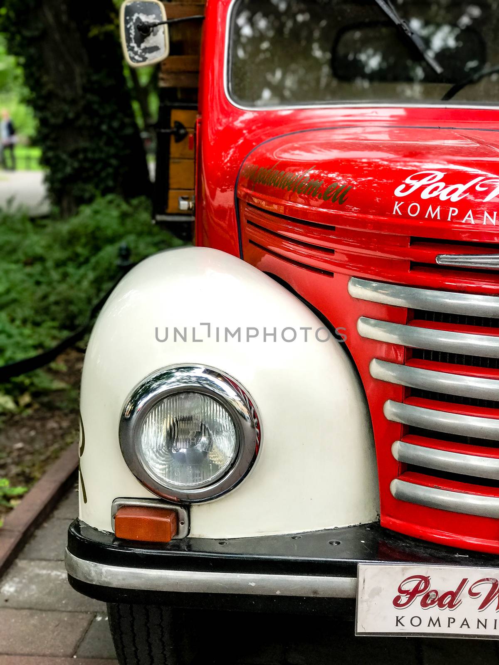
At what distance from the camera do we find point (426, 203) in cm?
169

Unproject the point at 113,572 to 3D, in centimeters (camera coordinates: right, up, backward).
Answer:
(-33, -58, -163)

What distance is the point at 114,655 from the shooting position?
2264 millimetres

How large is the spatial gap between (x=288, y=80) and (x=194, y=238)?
0.93 metres

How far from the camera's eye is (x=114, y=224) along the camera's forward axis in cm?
678

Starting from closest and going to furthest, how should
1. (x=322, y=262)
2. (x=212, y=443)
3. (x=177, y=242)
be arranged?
(x=212, y=443) < (x=322, y=262) < (x=177, y=242)

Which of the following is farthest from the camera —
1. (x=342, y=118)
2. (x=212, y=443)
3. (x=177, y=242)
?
(x=177, y=242)

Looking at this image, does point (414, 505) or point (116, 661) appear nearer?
point (414, 505)

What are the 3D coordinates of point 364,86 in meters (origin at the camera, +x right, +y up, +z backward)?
(0.61, 1.31, -3.60)

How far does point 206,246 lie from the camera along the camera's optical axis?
280 centimetres

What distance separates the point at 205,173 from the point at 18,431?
6.88 feet

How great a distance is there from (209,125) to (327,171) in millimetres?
952

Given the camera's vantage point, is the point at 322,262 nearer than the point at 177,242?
Yes

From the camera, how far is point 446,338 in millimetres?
1636

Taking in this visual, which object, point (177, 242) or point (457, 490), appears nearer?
point (457, 490)

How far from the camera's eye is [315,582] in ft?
5.23

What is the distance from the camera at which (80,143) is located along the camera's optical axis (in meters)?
7.86

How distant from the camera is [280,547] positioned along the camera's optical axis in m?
1.66

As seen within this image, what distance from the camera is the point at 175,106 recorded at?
3773mm

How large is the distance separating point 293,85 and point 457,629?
2556 millimetres

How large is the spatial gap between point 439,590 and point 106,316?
1.09 meters

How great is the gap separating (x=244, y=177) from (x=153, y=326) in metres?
0.92

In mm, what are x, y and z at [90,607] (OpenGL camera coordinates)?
(-590, -1018, -2512)
